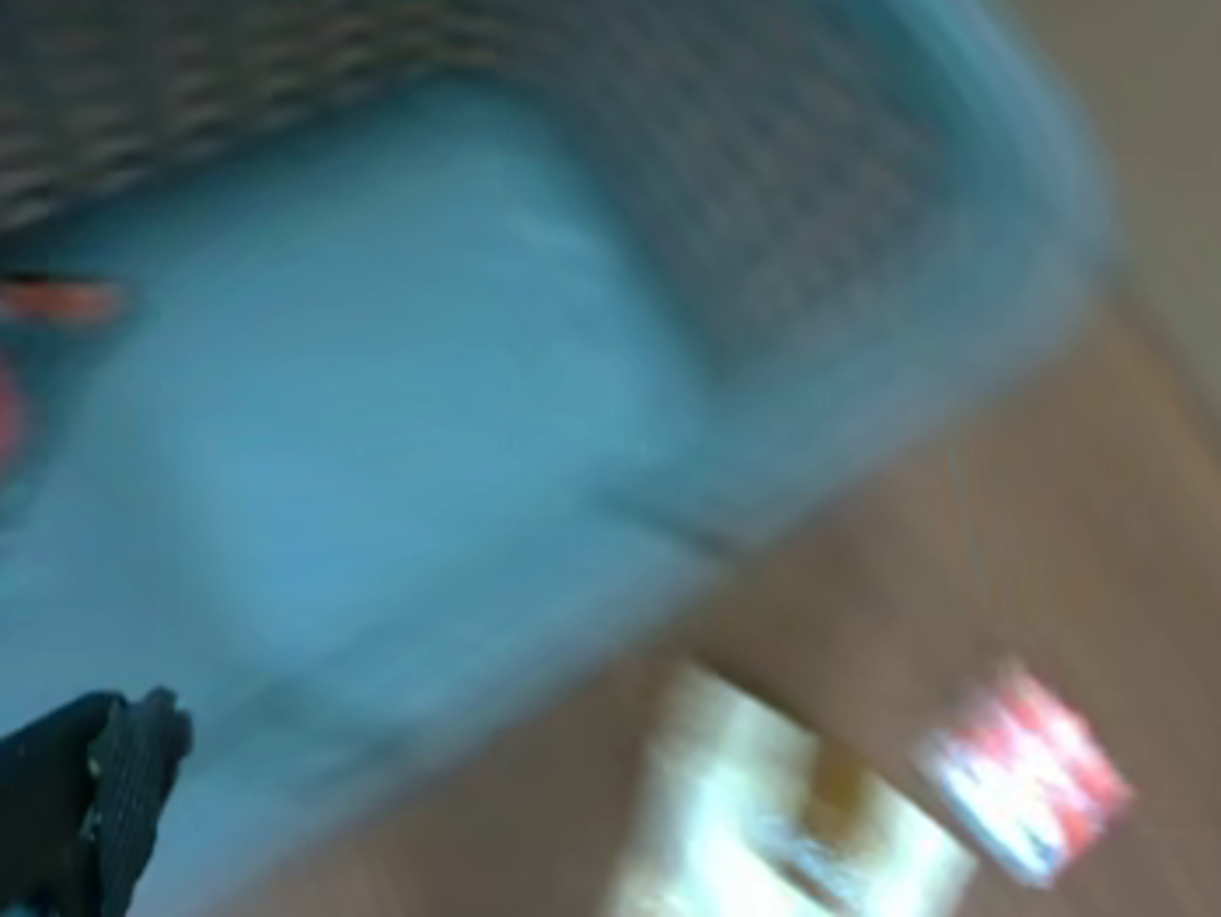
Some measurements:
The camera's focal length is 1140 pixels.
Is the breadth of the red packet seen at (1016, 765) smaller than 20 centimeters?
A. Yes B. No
A
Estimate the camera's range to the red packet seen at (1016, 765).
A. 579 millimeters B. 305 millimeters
A
